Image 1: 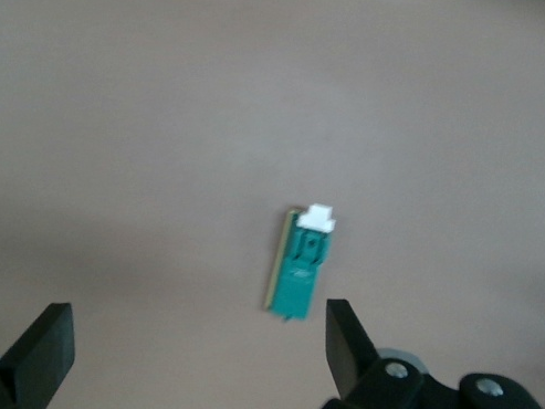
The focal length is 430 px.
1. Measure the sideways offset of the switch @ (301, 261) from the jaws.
9.2 centimetres to the right.
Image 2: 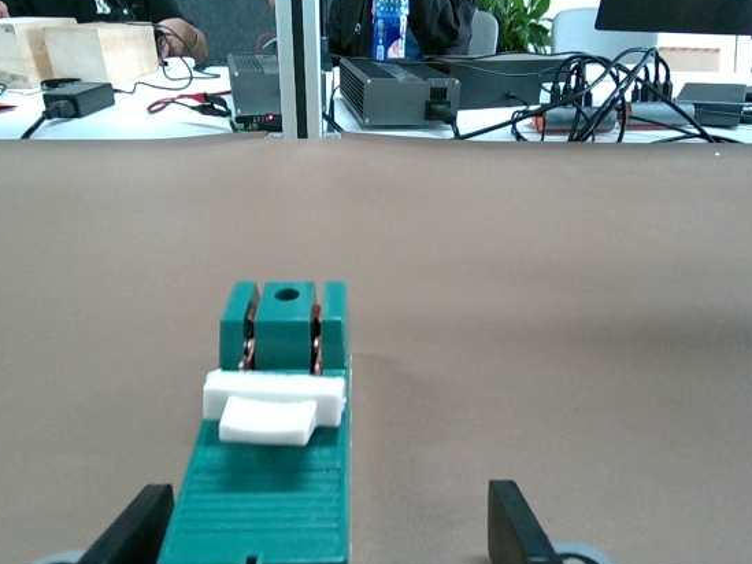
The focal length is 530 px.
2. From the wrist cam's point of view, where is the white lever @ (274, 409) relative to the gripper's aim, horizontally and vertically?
1.4 centimetres to the left; 3.4 centimetres up.
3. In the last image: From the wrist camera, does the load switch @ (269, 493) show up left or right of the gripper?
Left.
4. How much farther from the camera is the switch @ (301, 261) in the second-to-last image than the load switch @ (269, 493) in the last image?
35.5 centimetres.
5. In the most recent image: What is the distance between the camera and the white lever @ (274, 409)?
13.8 centimetres.
